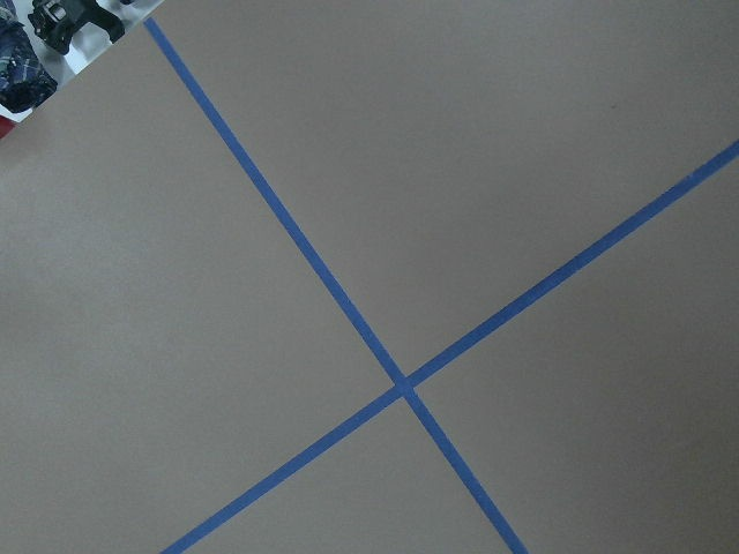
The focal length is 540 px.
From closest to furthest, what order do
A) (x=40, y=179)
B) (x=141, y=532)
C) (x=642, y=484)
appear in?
1. (x=642, y=484)
2. (x=141, y=532)
3. (x=40, y=179)

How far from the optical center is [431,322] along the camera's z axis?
42.2cm

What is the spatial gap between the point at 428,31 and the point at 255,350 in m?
0.297

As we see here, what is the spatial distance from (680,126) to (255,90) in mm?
339

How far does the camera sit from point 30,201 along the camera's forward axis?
1.595 feet

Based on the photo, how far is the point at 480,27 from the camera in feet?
1.418

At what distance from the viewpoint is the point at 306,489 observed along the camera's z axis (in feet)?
1.406

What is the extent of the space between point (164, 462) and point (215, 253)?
18.0cm

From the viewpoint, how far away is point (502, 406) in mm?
410

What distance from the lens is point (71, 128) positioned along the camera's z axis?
484 millimetres

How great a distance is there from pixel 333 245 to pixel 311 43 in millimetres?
174

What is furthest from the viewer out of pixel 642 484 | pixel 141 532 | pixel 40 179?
pixel 40 179

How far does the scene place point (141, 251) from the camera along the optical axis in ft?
1.527

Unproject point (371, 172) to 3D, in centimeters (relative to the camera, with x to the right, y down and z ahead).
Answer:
(0.1, -8.8, 43.8)

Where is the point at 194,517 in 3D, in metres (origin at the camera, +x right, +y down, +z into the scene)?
(-0.144, 0.196, 0.441)

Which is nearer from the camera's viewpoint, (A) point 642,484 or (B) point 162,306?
(A) point 642,484

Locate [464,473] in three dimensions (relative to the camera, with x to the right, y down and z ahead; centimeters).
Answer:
(7.2, 14.8, 41.0)

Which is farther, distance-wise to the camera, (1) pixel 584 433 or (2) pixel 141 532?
(2) pixel 141 532

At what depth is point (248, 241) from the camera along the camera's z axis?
451mm

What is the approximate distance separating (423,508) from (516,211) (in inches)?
9.47

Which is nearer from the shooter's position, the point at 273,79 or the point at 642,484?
the point at 642,484

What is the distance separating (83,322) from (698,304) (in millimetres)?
497

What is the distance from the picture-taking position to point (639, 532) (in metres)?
0.389
